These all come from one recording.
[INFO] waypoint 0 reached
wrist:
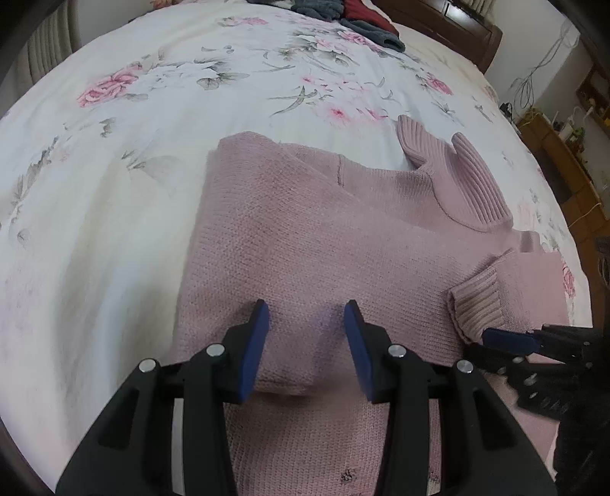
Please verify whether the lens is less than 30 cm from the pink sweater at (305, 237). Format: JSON {"estimate": true}
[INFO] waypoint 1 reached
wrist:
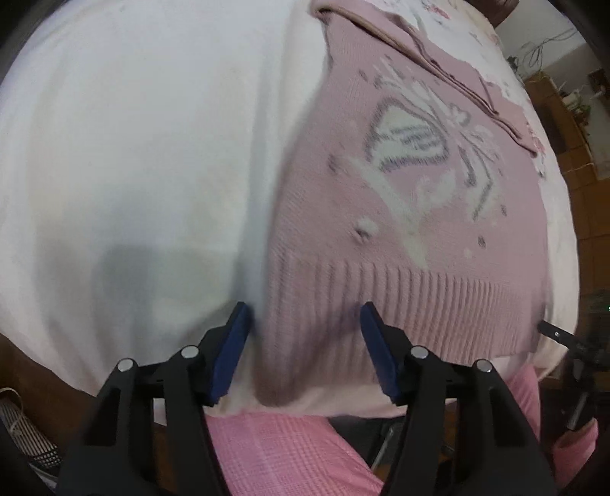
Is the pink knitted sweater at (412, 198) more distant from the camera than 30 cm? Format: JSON {"estimate": false}
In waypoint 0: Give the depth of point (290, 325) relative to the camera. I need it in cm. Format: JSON {"estimate_cm": 11.5}
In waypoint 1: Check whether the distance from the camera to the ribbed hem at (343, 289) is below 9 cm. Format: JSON {"estimate": false}
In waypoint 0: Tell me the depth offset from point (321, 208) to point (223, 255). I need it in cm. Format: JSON {"estimate_cm": -3.6}
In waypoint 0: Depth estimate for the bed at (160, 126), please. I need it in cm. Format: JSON {"estimate_cm": 14.7}
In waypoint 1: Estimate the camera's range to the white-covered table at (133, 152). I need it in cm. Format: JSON {"estimate_cm": 9.1}
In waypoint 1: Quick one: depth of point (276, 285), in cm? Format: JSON {"estimate_cm": 10.7}
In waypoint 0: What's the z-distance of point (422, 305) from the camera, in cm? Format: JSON {"estimate_cm": 14.2}
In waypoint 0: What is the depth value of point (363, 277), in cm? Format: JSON {"estimate_cm": 13.9}
